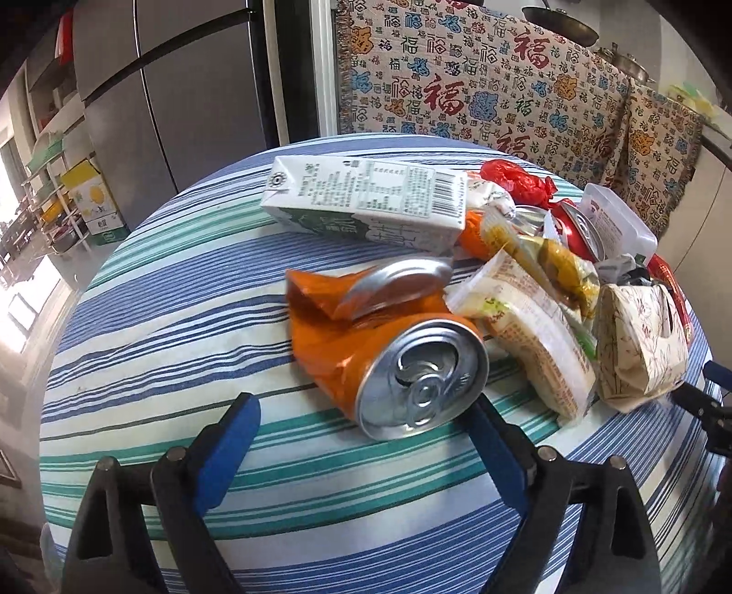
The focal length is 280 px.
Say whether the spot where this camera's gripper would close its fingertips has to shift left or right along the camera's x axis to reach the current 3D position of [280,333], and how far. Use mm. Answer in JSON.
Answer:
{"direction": "left", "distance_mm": 40}

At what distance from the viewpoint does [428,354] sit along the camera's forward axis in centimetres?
9.3

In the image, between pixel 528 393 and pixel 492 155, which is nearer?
pixel 528 393

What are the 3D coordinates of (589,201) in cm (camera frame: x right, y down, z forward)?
(19.6, -9.7, 16.5)

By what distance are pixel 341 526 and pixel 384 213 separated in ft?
0.499

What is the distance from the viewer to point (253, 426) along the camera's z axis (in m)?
0.102

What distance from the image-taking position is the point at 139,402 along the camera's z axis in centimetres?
11.3

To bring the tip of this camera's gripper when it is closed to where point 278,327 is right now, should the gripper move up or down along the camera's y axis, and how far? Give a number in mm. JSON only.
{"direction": "up", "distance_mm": 28}

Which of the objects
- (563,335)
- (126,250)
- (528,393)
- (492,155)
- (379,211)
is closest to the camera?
(563,335)

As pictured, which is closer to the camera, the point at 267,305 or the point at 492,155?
the point at 267,305

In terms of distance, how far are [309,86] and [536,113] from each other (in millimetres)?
659

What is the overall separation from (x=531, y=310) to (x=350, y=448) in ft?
0.294

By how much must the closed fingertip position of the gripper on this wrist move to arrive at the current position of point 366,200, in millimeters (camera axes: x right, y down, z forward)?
(4, -100, 21)

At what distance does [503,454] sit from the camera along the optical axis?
0.242 ft

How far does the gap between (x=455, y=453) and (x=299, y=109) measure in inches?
32.61

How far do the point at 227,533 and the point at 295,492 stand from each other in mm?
37

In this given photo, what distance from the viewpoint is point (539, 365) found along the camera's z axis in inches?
3.91

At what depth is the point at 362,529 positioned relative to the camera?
8.4 centimetres

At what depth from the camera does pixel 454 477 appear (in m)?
0.095

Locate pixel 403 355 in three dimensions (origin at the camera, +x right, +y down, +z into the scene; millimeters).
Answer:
(14, 13, 90)

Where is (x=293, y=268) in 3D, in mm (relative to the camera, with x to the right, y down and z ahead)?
(-42, -29, 173)

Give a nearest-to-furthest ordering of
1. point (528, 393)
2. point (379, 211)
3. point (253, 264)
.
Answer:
1. point (528, 393)
2. point (379, 211)
3. point (253, 264)

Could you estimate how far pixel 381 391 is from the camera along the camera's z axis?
0.091 meters

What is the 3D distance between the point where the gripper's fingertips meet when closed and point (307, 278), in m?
0.058

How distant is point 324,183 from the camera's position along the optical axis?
157 millimetres

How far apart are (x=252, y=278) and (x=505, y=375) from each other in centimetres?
15.5

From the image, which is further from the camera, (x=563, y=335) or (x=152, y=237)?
(x=152, y=237)
